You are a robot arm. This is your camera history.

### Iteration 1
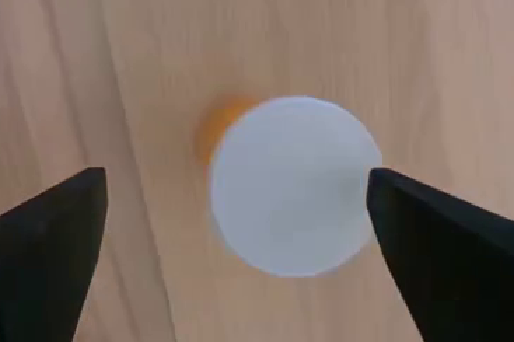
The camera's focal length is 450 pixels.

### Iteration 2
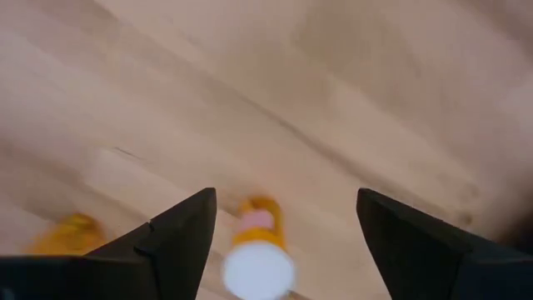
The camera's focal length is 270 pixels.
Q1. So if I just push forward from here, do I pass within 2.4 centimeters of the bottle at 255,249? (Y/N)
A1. N


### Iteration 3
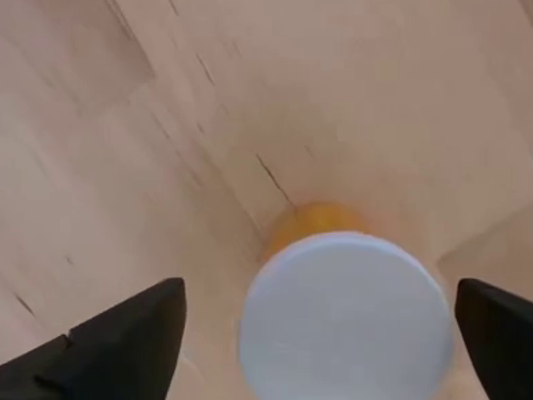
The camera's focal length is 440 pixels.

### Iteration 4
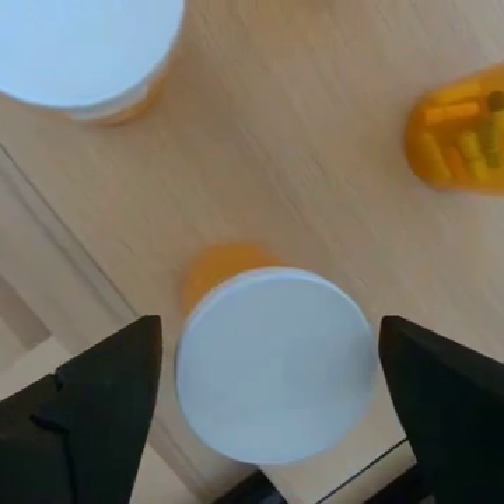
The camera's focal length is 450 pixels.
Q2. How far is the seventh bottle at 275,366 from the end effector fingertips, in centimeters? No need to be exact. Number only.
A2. 1

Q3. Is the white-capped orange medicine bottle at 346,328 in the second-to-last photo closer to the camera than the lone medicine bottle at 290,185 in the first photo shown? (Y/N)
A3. Y

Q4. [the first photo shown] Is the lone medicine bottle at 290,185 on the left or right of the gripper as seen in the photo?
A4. right

